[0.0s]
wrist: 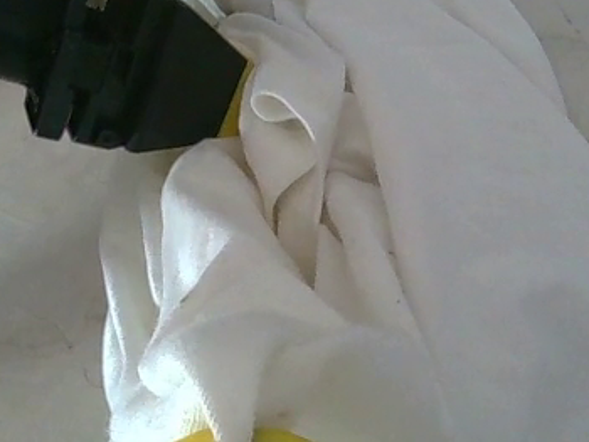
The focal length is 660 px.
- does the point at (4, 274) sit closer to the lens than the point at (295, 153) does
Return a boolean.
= False
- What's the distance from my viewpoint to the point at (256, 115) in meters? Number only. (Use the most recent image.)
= 0.249
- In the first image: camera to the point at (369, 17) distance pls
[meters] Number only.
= 0.315
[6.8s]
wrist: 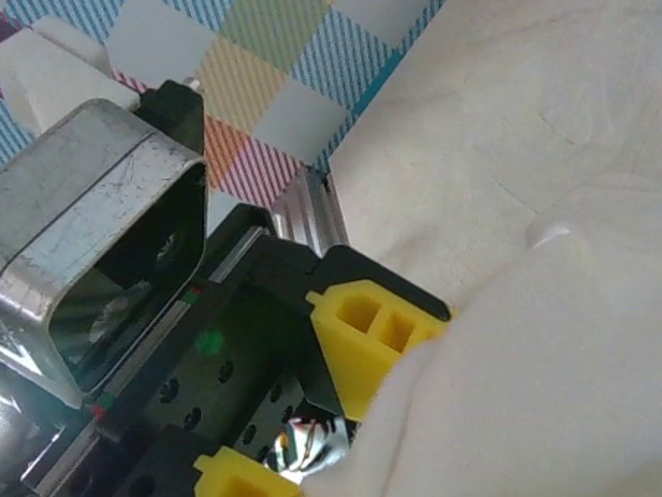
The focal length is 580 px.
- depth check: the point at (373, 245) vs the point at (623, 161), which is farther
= point at (373, 245)
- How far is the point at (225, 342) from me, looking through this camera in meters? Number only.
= 0.155
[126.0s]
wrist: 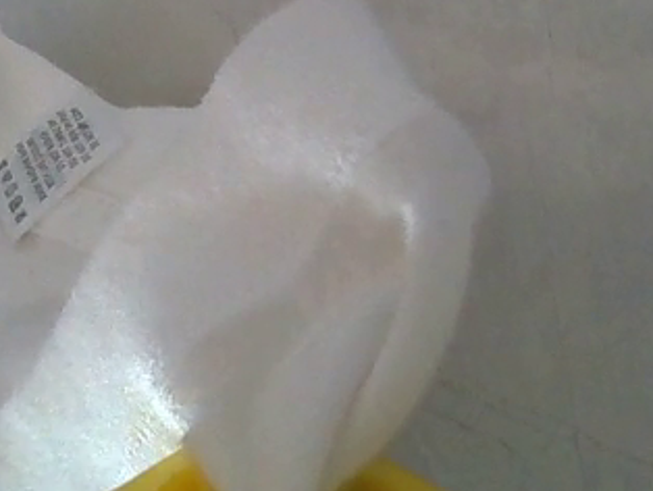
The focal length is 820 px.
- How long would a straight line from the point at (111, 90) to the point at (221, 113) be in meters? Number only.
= 0.165
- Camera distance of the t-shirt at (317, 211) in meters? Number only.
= 0.074
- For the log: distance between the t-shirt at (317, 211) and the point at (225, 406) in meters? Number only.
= 0.020
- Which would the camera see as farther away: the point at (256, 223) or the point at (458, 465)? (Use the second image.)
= point at (256, 223)
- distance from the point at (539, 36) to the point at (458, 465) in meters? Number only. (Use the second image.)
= 0.429
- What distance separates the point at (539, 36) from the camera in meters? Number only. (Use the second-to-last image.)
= 0.433
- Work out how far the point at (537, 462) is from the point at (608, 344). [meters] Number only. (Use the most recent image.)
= 0.027
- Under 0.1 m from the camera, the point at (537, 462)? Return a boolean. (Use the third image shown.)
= False
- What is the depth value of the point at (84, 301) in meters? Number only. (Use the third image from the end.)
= 0.356
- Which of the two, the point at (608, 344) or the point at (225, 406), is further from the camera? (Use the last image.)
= point at (608, 344)
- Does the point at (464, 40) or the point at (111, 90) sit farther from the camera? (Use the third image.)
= point at (111, 90)
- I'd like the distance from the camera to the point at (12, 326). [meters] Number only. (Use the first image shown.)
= 0.365
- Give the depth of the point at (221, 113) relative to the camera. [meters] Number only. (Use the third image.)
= 0.079
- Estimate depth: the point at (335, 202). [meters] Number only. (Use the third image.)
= 0.073
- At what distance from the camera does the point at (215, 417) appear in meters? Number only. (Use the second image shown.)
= 0.159
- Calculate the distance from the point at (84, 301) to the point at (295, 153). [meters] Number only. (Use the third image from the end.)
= 0.178
